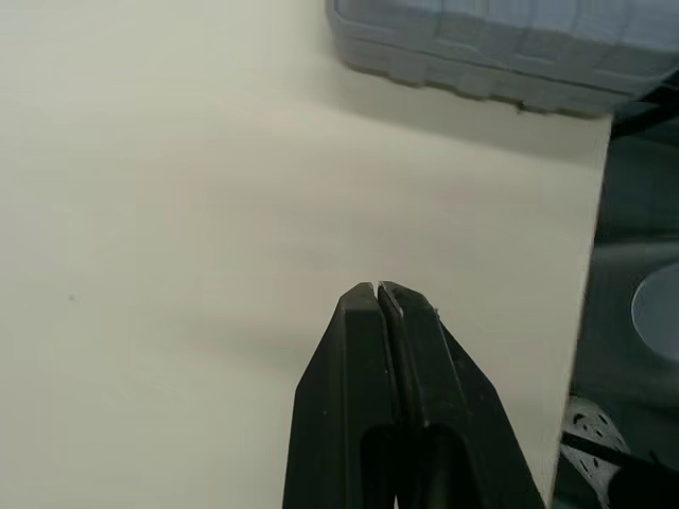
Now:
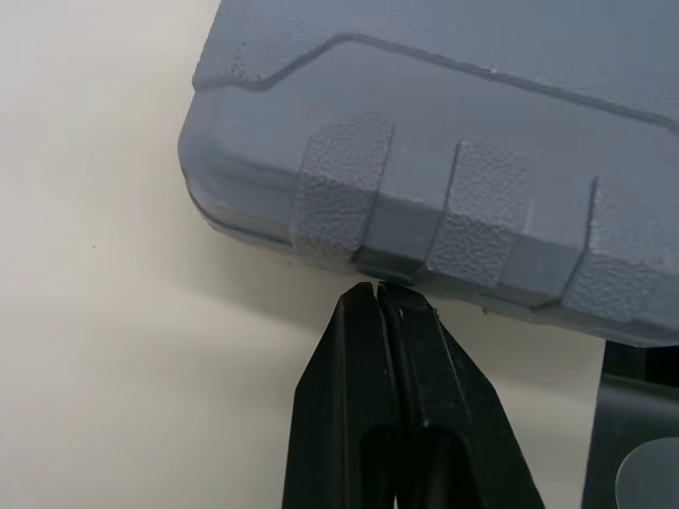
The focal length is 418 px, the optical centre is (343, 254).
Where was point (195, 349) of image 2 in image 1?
[386, 147]
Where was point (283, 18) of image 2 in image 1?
out of view
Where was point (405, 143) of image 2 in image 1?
out of view
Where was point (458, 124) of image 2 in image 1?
out of view
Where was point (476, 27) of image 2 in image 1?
out of view
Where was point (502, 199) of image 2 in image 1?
out of view
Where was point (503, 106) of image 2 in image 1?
out of view
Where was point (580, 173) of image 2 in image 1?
out of view
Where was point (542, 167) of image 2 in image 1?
out of view
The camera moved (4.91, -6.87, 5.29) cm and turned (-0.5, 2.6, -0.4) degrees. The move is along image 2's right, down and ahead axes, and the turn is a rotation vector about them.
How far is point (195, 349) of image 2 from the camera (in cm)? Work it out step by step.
Same point in image 1: (386, 147)
Lens distortion: small
Without the rotation = (386, 147) rotated by (0.5, -2.6, 0.4) degrees = (368, 144)
Parallax in y = 144 − 349 = -205 px
Pixels from centre = 144 − 254 = -110 px
Depth = (focal length × move down − pixels from centre × move ahead) ÷ parallax = (418 × (-6.87) − (-110) × 5.29) ÷ (-205) = (-2871.66 − (-581.9)) ÷ (-205) = -2289.76 ÷ (-205) = 11.2 cm
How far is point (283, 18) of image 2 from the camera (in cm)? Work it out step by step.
Same point in image 1: out of view, so can't triangulate
Estimated depth ≈ 7.2 cm
